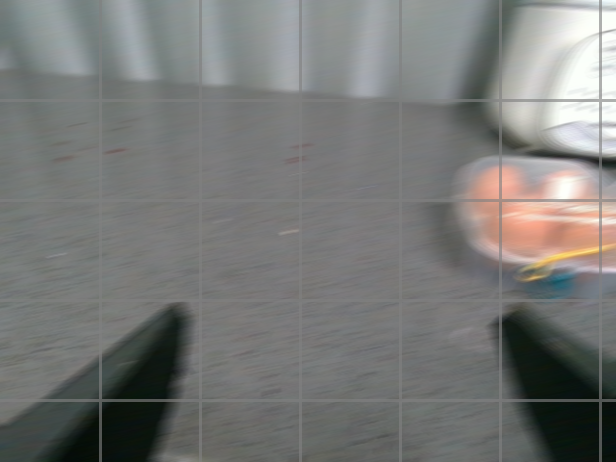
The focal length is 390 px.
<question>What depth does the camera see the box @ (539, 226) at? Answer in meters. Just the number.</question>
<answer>0.247</answer>
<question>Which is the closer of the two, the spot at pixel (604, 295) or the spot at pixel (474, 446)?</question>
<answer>spot at pixel (474, 446)</answer>
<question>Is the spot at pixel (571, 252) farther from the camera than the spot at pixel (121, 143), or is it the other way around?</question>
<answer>spot at pixel (121, 143)</answer>
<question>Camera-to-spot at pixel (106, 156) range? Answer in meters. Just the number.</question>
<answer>0.436</answer>
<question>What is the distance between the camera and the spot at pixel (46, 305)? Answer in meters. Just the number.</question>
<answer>0.236</answer>
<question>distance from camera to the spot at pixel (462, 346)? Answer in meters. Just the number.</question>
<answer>0.226</answer>
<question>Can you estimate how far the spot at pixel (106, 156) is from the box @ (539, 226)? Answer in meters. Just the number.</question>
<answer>0.433</answer>
